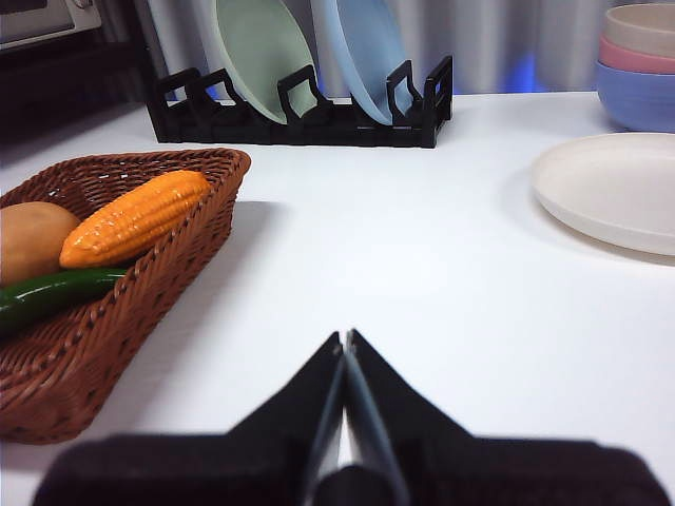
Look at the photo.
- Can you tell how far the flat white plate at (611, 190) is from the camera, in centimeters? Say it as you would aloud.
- forty centimetres
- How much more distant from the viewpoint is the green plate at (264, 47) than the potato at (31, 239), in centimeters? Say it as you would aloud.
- thirty-one centimetres
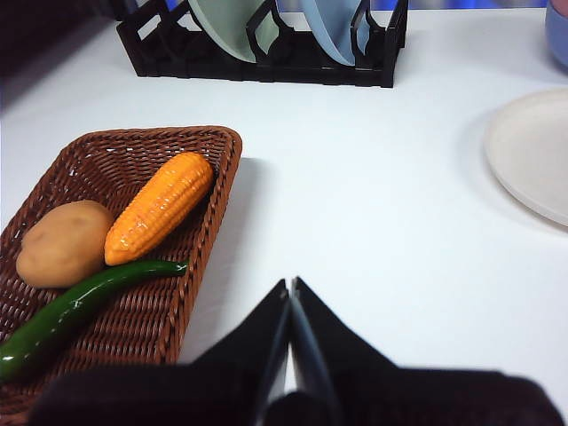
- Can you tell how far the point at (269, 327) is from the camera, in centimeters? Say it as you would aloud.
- nine centimetres
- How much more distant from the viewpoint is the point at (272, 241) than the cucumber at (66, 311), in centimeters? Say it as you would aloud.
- seven centimetres
